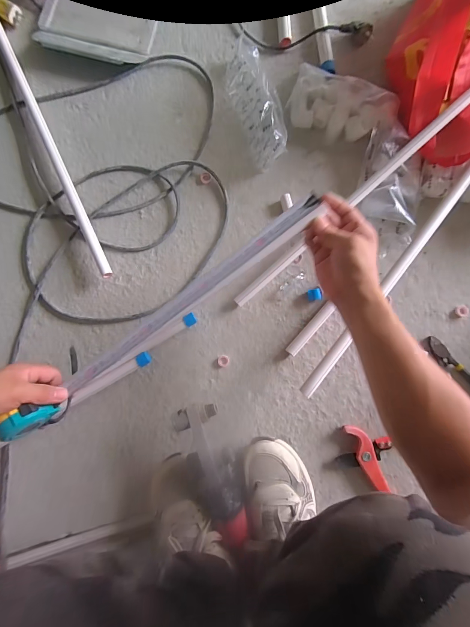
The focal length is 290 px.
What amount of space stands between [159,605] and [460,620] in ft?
0.776

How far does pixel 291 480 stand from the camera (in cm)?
49.6

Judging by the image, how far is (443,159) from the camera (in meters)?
0.530

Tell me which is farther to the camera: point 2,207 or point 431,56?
point 2,207

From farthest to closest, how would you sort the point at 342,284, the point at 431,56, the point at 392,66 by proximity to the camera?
the point at 392,66 → the point at 431,56 → the point at 342,284

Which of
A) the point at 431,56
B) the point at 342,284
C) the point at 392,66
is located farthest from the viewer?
the point at 392,66

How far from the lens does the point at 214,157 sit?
1.955 ft

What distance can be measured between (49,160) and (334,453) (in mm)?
794

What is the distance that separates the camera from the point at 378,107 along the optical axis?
1.872ft

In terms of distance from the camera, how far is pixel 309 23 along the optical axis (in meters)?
0.603

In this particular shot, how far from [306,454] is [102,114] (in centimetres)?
79.4

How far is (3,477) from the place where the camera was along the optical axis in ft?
1.817

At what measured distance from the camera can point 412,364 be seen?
0.337m

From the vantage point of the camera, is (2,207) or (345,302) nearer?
(345,302)

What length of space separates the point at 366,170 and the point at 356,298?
1.122ft

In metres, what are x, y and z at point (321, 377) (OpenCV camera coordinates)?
(0.135, 0.099, 0.460)

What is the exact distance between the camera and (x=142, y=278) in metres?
0.581

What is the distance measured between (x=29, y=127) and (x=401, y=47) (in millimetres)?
748

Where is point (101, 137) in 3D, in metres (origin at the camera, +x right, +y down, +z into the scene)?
(-0.278, -0.365, 0.611)

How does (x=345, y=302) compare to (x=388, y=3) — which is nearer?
(x=345, y=302)

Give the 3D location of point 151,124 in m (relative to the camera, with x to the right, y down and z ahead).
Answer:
(-0.173, -0.390, 0.607)

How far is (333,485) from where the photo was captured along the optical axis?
54.5 cm

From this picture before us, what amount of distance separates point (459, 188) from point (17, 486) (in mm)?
967
